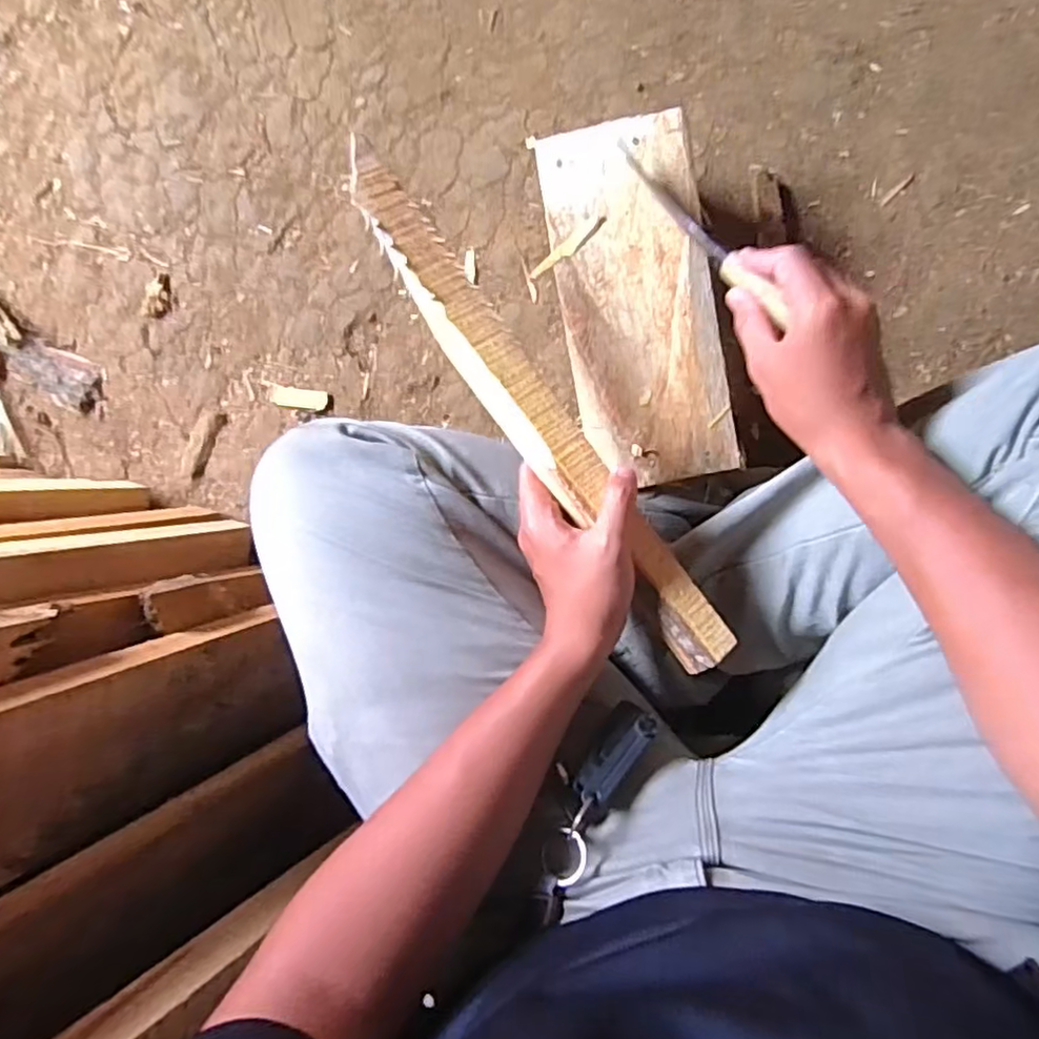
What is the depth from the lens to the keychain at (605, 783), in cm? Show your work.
Edges: (646, 711), (551, 887)
True span across the line of sight ≈ 12.4 cm
Span in the image = √((646 − 551)² + (887 − 711)²) = 200 px
Focal length ≈ 680 px
Distance = focal length × true span ÷ span in the image = 680 × 12.4 ÷ 200 = 42.2 cm
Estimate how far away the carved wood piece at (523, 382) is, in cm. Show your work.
Edges: (351, 169), (717, 667)
True span across the line of sight ≈ 40.3 cm
Span in the image = √((717 − 351)² + (667 − 169)²) = 618 px
Distance = focal length × true span ÷ span in the image = 680 × 40.3 ÷ 618 = 44.3 cm
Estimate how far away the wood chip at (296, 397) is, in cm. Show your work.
Edges: (268, 394), (331, 403)
True span across the line of sight ≈ 6.8 cm
Span in the image = √((331 − 268)² + (403 − 394)²) = 64 px
Distance = focal length × true span ÷ span in the image = 680 × 6.8 ÷ 64 = 72.2 cm
